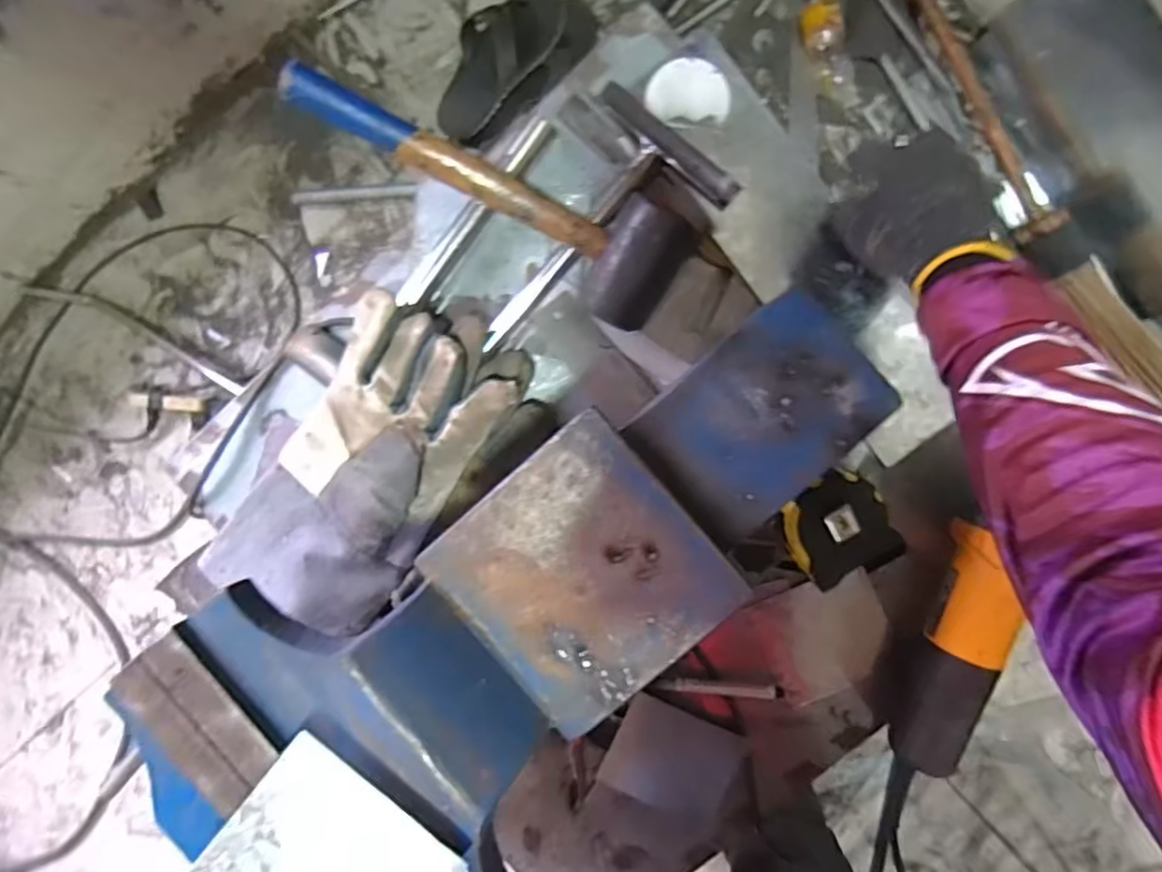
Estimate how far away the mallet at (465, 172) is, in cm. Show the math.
Endpoints: (280, 74), (605, 248)
Physical size ≈ 28.2 cm
Size in pixels = √((605 - 280)² + (248 - 74)²) = 369 px
Focal length ≈ 640 px
Distance = focal length · physical size / size in pixels = 640 · 28.2 / 369 = 48.9 cm
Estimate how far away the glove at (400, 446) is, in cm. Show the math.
Endpoints: (463, 317), (301, 624)
Physical size ≈ 29.2 cm
Size in pixels = √((463 - 301)² + (624 - 317)²) = 347 px
Distance = focal length · physical size / size in pixels = 640 · 29.2 / 347 = 53.9 cm
